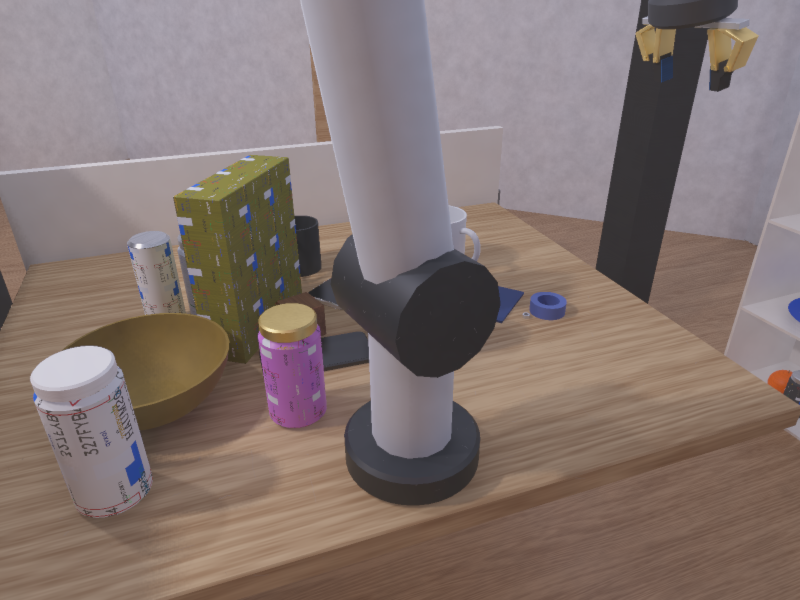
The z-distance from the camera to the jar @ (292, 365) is 0.59 metres.
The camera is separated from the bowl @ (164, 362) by 0.73 metres.
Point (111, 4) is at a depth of 3.48 metres.
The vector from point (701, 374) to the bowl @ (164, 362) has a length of 0.66 metres.
